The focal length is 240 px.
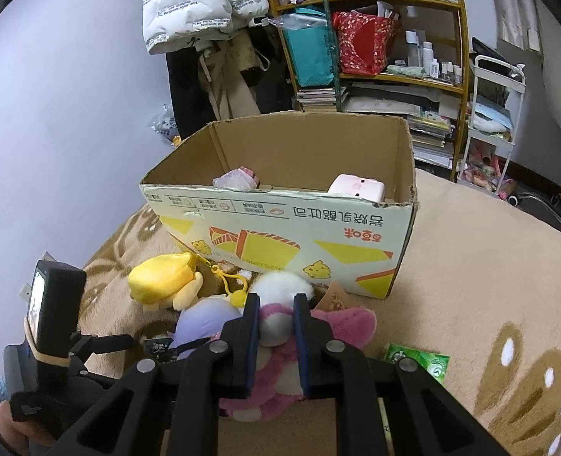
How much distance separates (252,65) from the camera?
0.85 metres

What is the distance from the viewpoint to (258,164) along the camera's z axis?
12.60 inches

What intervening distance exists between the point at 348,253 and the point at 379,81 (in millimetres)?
869

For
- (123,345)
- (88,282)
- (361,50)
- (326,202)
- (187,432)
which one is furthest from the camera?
(361,50)

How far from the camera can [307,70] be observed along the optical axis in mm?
757

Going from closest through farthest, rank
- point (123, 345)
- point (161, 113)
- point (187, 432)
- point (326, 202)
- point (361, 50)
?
point (187, 432) → point (326, 202) → point (123, 345) → point (361, 50) → point (161, 113)

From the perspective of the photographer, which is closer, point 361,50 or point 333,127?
point 333,127

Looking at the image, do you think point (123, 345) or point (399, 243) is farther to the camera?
point (123, 345)

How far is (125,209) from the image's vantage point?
1.04 meters

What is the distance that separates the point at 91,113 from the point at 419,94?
136.1 centimetres

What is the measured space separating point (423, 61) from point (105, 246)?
1.11 metres

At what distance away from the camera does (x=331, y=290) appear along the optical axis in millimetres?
184

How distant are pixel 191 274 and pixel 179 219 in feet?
0.19

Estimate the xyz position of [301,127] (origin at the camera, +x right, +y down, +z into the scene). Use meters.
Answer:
(0.024, -0.115, 0.256)

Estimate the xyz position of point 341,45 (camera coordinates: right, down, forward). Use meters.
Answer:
(0.220, -0.655, 0.649)

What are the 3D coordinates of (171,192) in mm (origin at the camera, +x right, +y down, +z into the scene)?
(-93, -31, 188)

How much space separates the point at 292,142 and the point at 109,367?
1.172 ft

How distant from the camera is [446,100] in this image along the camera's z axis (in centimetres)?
64.0

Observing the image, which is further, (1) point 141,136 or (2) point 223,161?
(1) point 141,136

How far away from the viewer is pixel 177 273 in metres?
0.20

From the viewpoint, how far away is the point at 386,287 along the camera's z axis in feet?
0.59

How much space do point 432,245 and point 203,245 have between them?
0.810 feet

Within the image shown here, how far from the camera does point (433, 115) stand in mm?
712
